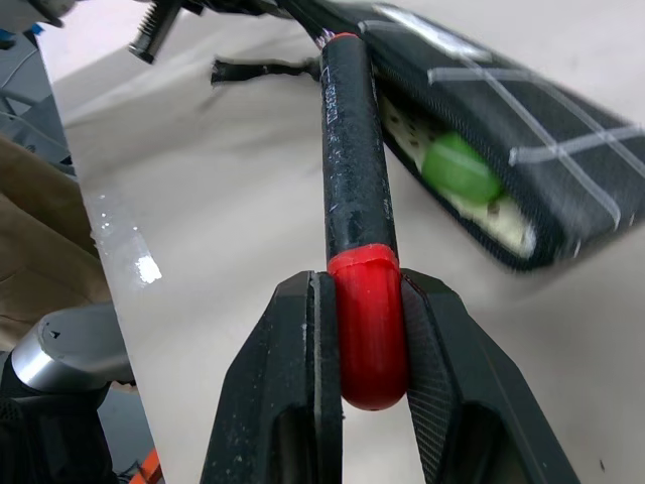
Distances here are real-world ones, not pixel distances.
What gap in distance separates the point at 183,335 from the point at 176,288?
0.03 metres

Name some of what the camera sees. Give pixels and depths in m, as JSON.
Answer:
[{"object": "red marker", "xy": [355, 232], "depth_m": 0.091}]

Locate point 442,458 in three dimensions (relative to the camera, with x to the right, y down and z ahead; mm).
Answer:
(20, 35, 64)

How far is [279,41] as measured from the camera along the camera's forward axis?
29.7 centimetres

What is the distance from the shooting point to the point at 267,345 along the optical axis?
6.7 centimetres

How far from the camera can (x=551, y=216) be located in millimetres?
102

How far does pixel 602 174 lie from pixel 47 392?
0.41 metres

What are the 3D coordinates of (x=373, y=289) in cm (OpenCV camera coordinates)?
(1.1, 1.0, 8.2)

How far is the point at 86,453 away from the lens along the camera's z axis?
30.9cm

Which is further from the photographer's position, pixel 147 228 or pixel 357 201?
pixel 147 228

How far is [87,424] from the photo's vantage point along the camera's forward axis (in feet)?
1.08

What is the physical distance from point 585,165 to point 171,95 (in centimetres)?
28.6

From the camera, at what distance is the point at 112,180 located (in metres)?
0.27

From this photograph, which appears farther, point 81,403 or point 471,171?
point 81,403

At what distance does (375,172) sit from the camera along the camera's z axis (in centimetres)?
10.4

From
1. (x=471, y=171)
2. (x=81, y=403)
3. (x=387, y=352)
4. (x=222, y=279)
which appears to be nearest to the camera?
(x=387, y=352)

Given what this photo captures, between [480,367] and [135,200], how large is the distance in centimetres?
24.7

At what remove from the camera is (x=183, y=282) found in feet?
0.70
